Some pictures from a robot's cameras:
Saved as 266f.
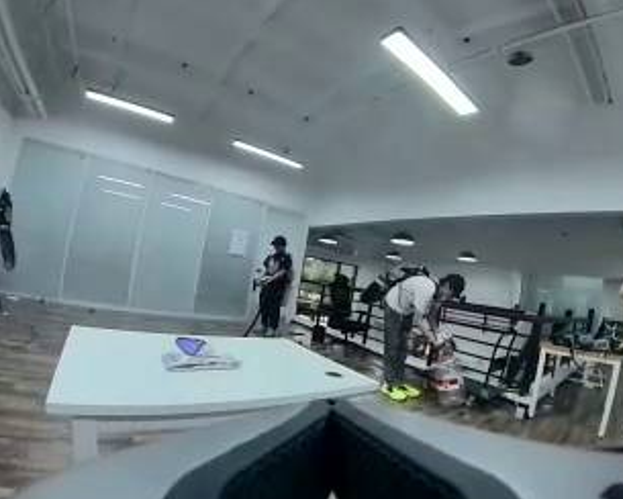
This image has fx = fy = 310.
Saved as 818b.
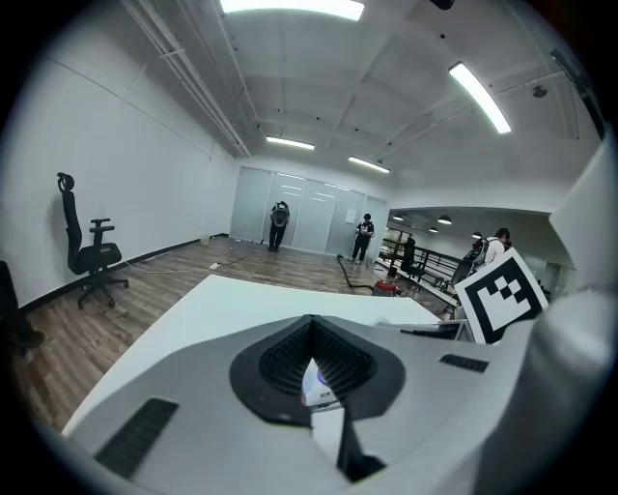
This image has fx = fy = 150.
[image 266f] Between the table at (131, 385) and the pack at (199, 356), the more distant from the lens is the pack.
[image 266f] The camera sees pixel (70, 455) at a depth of 3.6 ft.
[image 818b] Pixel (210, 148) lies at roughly 8.8 ft from the camera.
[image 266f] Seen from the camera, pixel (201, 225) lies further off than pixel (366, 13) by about 8.4 ft.
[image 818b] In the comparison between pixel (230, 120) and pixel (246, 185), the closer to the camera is pixel (230, 120).
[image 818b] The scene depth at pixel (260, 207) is 14.5 ft.
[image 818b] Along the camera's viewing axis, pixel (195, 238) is 9.5 ft out.
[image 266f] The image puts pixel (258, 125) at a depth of 17.3 ft.
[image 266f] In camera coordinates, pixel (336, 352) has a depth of 13.8 ft.
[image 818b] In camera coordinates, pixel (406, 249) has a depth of 10.5 ft.
